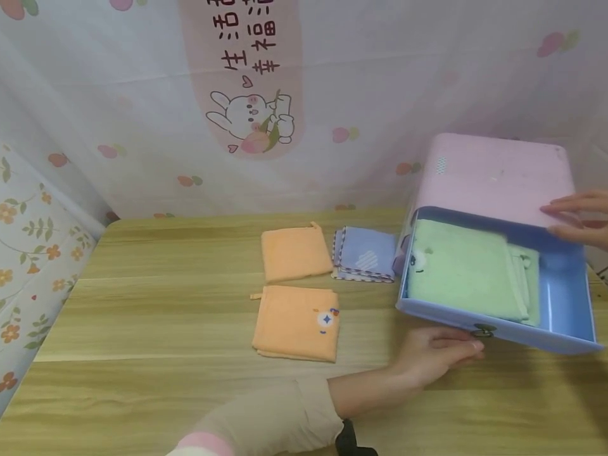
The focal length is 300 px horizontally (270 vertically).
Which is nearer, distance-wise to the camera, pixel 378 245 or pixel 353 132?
pixel 353 132

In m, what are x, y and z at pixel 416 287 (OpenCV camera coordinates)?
(0.141, 0.083, 0.383)

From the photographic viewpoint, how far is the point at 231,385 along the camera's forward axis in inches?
17.52

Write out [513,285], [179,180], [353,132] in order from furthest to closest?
[179,180] > [353,132] > [513,285]

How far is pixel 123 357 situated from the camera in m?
0.47

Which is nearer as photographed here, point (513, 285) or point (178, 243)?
point (513, 285)

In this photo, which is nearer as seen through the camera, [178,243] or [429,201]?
[429,201]

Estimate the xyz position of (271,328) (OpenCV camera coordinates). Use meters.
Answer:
(-0.055, 0.188, 0.497)

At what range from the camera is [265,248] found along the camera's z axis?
0.62 m

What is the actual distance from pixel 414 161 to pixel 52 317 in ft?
2.50

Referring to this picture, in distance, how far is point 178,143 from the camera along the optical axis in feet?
1.73

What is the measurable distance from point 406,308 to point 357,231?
0.881 feet

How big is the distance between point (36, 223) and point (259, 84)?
0.46m

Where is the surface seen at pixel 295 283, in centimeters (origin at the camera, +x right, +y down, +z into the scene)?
(-1.6, 11.7, 56.0)

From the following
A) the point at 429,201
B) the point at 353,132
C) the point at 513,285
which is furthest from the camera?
the point at 353,132

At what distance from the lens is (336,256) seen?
596 mm

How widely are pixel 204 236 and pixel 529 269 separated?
0.58 meters

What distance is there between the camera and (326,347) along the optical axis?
0.48 meters

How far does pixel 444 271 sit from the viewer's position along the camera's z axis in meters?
0.39

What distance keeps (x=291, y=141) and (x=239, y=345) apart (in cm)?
40.9

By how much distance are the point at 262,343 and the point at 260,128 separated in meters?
0.41

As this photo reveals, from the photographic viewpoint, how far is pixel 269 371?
45.7 cm

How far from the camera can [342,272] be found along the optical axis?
58.0 cm
